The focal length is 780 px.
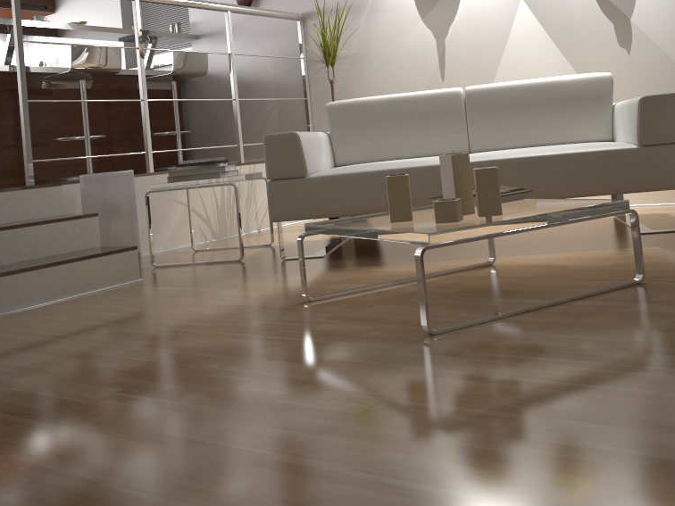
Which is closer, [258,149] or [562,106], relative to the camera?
[562,106]

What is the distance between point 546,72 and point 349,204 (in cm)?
187

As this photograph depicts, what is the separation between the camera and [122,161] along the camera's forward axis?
230 inches

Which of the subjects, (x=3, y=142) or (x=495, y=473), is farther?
(x=3, y=142)

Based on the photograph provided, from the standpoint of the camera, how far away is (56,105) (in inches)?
211

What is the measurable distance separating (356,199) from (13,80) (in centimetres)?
296

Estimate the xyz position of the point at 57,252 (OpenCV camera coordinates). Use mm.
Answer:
(-1194, -8, 3398)

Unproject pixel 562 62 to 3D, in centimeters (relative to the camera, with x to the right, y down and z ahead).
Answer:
(133, -111, 448)

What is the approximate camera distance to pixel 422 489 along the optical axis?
3.80 ft

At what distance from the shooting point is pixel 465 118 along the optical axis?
3872 mm

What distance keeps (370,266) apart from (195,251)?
1.47 meters

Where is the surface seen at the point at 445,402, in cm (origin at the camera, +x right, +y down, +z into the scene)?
(20, 27, 150)

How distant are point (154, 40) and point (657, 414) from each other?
5379 millimetres

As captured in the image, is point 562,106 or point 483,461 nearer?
point 483,461

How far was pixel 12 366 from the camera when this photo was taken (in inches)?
83.9

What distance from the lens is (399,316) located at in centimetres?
225

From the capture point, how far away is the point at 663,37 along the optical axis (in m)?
4.13

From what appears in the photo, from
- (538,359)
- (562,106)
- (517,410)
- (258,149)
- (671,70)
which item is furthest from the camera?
(258,149)

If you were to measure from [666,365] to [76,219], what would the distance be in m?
2.62

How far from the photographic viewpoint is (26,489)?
51.5 inches

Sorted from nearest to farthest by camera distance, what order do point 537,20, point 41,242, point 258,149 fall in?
1. point 41,242
2. point 537,20
3. point 258,149

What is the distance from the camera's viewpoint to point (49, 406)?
1738 mm

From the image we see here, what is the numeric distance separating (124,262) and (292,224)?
2.12 metres
